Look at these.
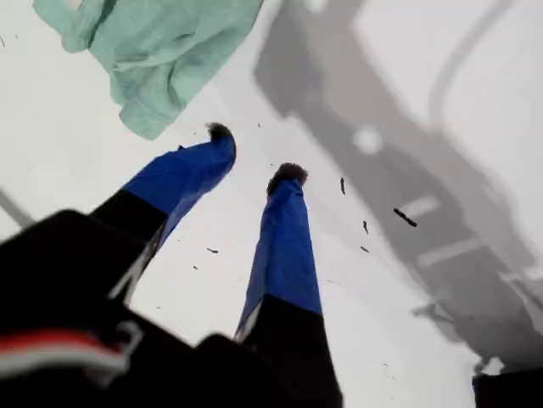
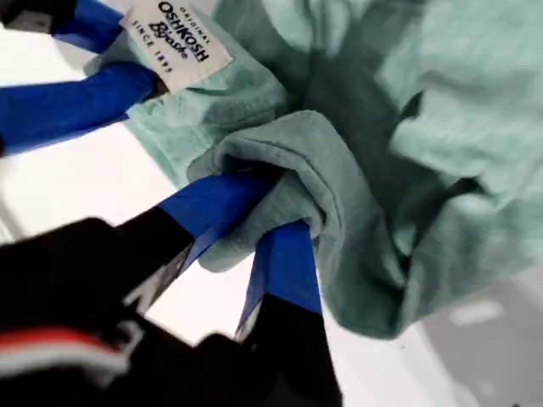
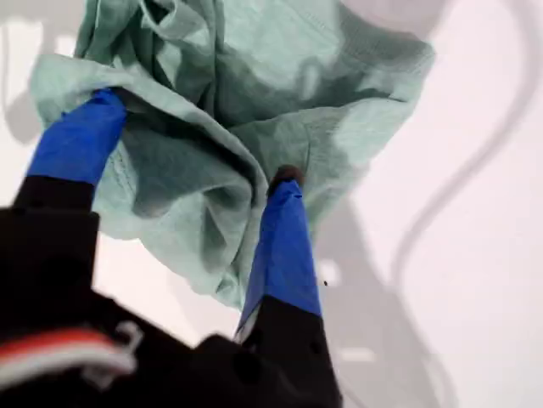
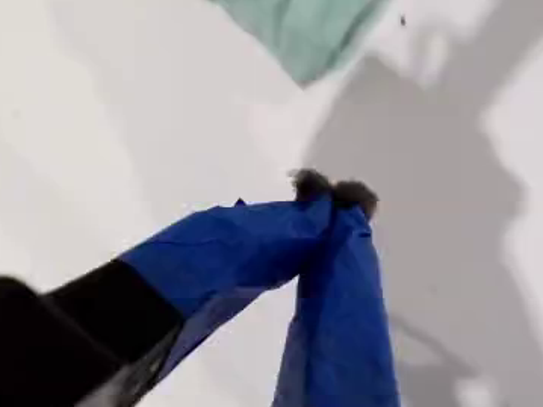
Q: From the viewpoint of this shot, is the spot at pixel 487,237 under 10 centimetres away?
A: no
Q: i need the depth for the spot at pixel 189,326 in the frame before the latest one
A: about 31.1 centimetres
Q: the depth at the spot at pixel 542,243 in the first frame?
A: about 21.0 centimetres
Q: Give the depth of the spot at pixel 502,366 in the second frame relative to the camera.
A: about 17.0 centimetres
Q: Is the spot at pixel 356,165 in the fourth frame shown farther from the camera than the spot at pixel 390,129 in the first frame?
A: yes
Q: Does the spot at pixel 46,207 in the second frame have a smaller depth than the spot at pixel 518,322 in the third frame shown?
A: no
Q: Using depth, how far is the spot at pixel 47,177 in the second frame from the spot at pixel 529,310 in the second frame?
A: about 31.8 centimetres
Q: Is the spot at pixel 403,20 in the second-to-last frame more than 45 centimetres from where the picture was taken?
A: no
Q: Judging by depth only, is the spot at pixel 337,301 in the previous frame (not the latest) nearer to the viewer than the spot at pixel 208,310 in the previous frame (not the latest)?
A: yes
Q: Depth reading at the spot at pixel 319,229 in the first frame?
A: about 27.0 centimetres
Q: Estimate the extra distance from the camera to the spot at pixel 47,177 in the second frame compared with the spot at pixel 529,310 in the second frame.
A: about 16.5 centimetres
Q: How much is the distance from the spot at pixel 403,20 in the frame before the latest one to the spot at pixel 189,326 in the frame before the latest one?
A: about 24.4 centimetres
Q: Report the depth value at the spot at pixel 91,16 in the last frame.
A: about 30.6 centimetres
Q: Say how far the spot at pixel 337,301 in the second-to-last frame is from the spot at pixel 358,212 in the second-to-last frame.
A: about 5.8 centimetres
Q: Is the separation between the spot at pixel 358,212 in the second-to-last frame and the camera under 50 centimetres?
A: yes
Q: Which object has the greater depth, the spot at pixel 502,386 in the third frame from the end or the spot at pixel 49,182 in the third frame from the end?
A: the spot at pixel 49,182 in the third frame from the end
